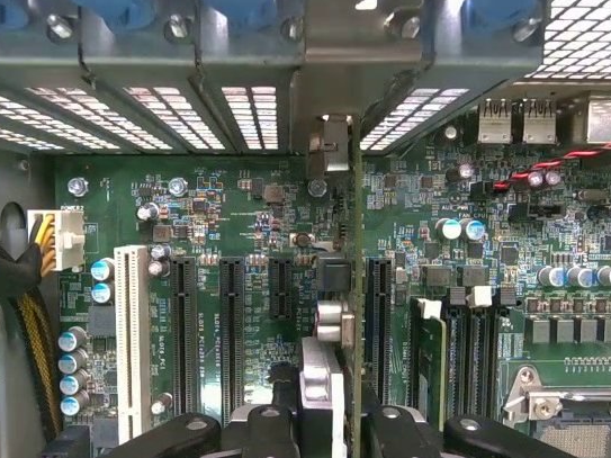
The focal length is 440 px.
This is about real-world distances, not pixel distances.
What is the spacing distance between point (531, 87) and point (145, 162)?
0.493ft

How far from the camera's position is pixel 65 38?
77 millimetres

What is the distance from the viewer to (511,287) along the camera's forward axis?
0.576 ft

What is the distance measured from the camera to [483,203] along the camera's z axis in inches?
7.57

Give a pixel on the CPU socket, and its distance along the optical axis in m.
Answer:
[592, 422], 0.194 m

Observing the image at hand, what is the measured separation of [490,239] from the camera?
0.632ft

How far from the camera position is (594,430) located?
19.4 centimetres

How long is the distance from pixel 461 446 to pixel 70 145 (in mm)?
159

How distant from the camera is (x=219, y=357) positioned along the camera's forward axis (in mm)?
187

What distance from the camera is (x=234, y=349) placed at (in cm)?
18.7

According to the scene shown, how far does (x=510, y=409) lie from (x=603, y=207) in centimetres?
9.5

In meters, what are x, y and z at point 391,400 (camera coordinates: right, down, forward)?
(0.037, 0.075, 0.191)

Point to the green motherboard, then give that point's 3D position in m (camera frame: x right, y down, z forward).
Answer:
[227,207], at (-0.033, -0.009, 0.186)

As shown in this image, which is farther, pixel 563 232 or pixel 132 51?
pixel 563 232

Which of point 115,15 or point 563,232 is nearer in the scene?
point 115,15

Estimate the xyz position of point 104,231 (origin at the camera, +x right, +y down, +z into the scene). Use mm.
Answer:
(-85, 1, 184)

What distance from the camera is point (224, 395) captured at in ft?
0.612

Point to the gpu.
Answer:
[358,310]

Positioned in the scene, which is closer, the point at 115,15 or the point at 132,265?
the point at 115,15

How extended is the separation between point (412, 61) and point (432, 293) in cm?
13.1
